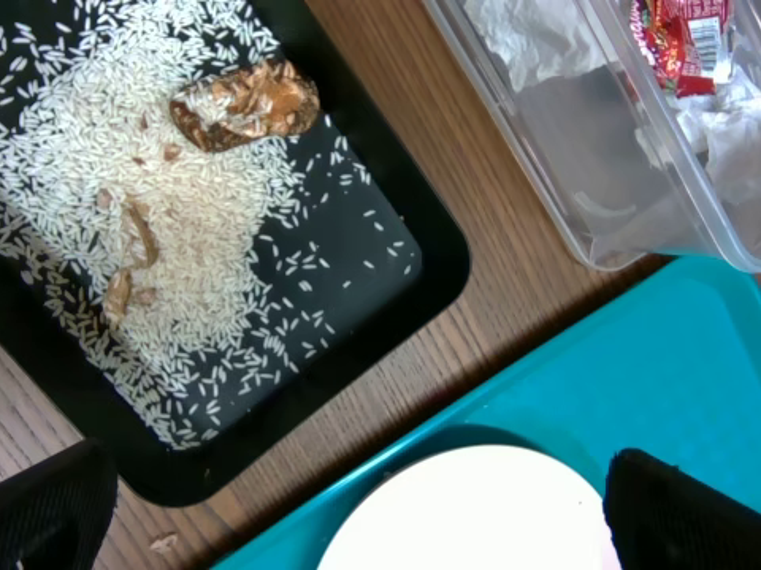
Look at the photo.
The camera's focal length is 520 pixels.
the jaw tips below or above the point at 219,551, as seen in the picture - Above
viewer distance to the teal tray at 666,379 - 31.8 centimeters
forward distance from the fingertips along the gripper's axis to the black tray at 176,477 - 10.6 centimeters
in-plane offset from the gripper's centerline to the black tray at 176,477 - Left by 8.8 centimeters, down by 11.5 centimeters
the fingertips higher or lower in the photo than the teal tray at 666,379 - Lower
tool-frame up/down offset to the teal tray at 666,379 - Down by 11.9 centimeters
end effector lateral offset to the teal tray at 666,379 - Right by 18.8 centimeters
